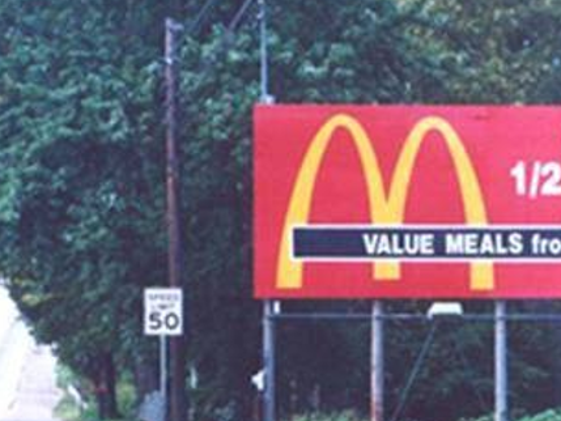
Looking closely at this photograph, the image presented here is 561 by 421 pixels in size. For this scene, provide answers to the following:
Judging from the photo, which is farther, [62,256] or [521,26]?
[521,26]

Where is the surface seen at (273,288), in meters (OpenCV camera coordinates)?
(-0.10, 1.18, 27.89)

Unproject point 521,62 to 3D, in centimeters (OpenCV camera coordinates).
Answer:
(594, -366, 4561)

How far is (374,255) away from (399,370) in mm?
9809

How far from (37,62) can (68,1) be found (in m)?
1.66

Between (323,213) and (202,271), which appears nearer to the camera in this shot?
(323,213)

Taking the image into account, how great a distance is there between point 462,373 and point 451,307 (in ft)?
28.0

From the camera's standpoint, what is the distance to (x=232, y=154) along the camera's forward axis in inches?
1341

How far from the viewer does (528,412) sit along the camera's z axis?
126ft

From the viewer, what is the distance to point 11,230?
1347 inches

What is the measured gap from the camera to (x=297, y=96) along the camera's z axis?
3402cm

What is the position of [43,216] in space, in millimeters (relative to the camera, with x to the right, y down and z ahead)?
(-4467, 109, 34481)

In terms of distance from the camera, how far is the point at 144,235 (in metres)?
34.8

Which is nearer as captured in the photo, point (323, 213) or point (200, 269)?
point (323, 213)

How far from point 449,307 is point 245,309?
8174 mm

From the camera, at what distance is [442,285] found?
27979mm

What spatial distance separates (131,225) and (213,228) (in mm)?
1686

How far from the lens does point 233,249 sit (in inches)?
1390

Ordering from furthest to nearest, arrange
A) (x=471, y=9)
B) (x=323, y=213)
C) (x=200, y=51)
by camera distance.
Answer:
(x=471, y=9)
(x=200, y=51)
(x=323, y=213)

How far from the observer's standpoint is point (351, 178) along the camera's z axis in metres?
27.9

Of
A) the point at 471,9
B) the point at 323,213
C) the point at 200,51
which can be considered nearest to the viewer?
the point at 323,213

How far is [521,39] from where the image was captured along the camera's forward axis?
4843 centimetres

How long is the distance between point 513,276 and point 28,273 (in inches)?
583
